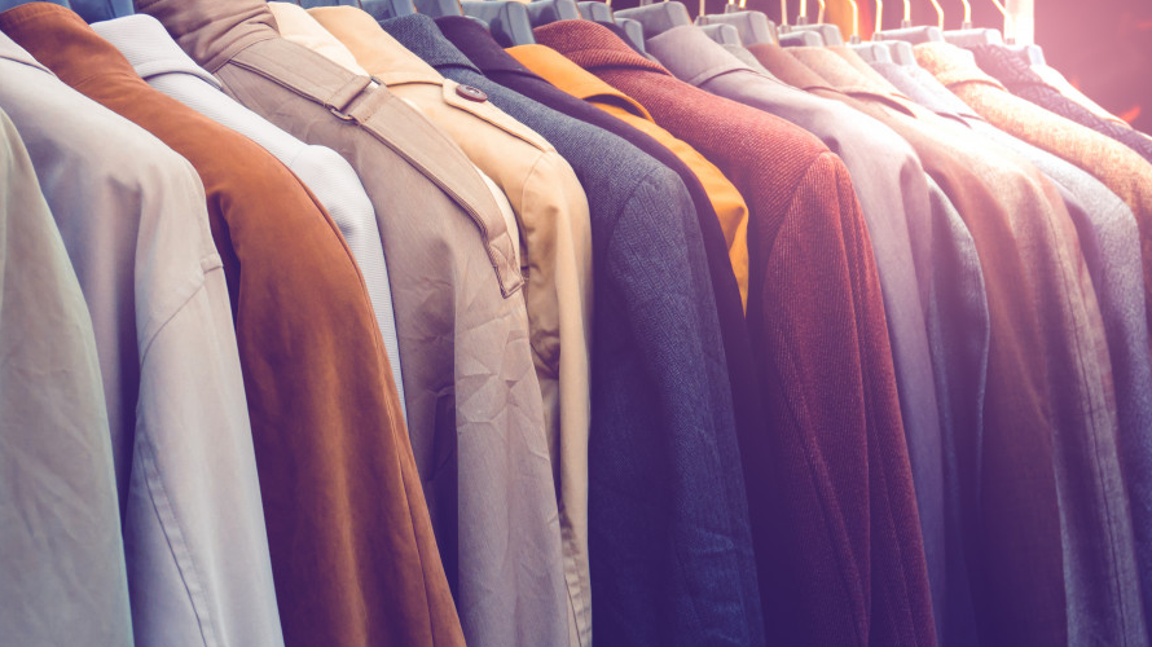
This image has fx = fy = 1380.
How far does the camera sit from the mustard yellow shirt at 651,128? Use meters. 1.25 metres
